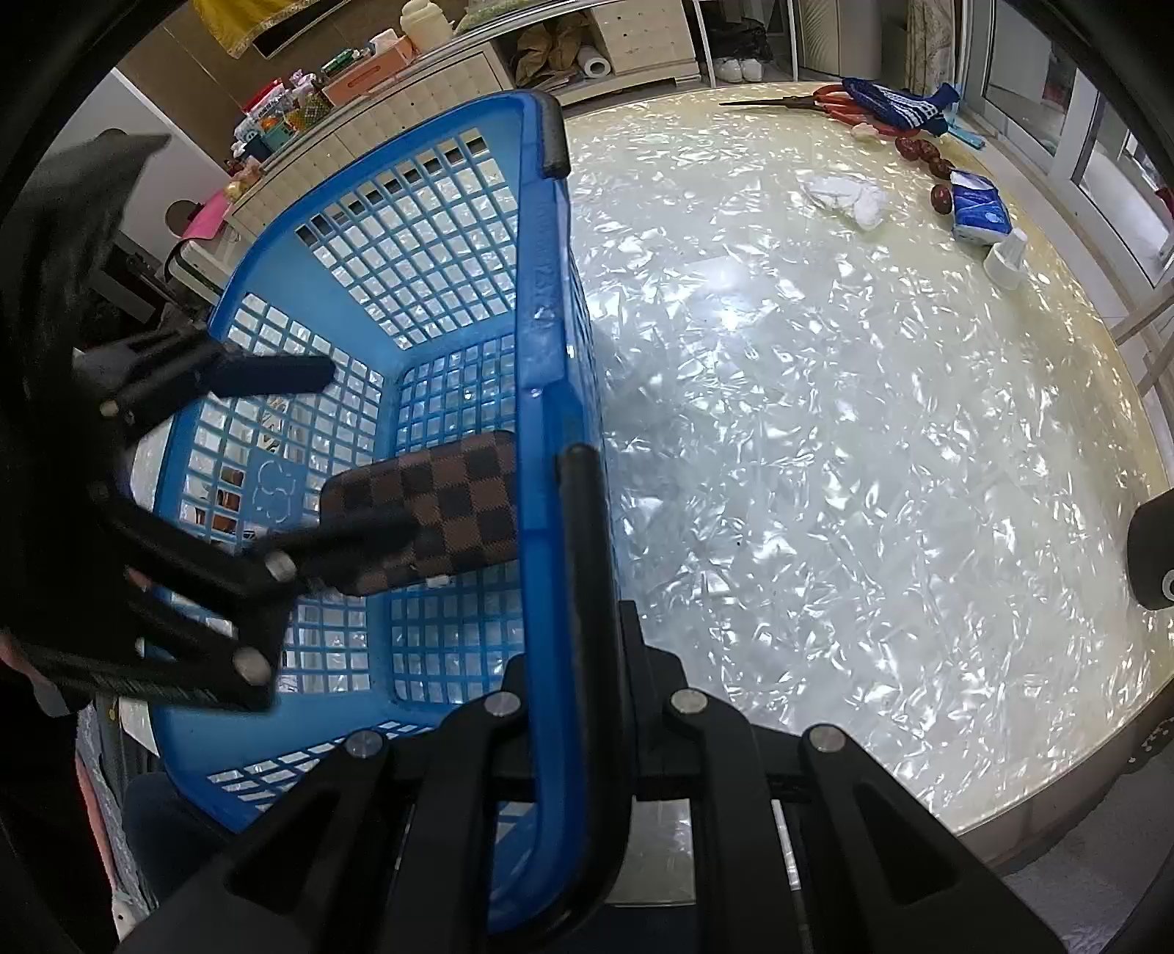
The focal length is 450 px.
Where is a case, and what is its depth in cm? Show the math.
Position in the image: (439, 514)
Opposite edges: (411, 452), (442, 577)
Size in pixels = √((442 − 411)² + (577 − 452)²) = 129 px
Real size ≈ 5.6 cm
Depth = focal length × real size ÷ size in pixels = 450 × 5.6 ÷ 129 = 19.5 cm
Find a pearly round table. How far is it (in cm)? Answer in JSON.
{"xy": [843, 439], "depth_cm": 20.4}
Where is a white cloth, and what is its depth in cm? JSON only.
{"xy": [843, 197], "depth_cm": 25.3}
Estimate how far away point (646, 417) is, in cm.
24.2
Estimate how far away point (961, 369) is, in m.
0.19
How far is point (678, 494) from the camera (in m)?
0.22
